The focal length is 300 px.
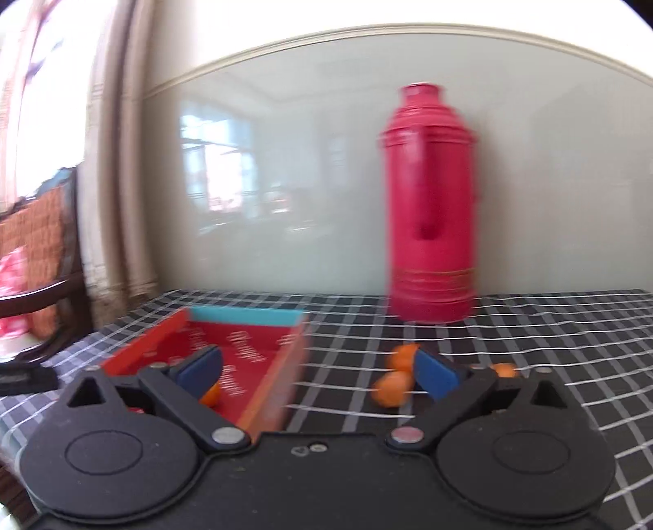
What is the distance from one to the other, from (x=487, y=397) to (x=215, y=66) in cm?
78.0

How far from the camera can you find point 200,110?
597 mm

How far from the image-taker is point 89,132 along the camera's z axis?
1.686 ft

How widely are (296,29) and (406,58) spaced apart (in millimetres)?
247

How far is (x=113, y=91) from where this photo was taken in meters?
0.506

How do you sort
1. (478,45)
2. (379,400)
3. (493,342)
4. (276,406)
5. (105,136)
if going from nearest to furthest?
(276,406)
(379,400)
(493,342)
(478,45)
(105,136)

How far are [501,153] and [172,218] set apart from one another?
2.440ft

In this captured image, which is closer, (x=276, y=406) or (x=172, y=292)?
(x=276, y=406)

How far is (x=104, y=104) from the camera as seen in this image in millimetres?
495

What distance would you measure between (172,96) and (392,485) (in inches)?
33.38

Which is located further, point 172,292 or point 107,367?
point 172,292

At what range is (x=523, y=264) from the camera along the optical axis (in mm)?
494

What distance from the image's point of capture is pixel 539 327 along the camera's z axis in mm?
359

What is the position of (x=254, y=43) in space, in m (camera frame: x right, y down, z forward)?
(-0.148, -0.527, 0.524)

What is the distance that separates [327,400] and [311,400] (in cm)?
1.6

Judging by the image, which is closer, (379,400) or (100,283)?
(379,400)

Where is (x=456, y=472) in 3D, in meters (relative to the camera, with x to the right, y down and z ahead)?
(0.025, 0.035, 0.042)

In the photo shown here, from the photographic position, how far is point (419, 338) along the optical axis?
386 millimetres

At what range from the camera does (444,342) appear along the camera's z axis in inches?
14.38

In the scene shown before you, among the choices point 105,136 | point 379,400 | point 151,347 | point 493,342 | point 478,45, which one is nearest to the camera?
point 379,400

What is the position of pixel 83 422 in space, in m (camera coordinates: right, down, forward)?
(-0.054, 0.033, 0.047)

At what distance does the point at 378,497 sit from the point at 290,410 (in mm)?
245

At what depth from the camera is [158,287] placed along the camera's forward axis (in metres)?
0.715
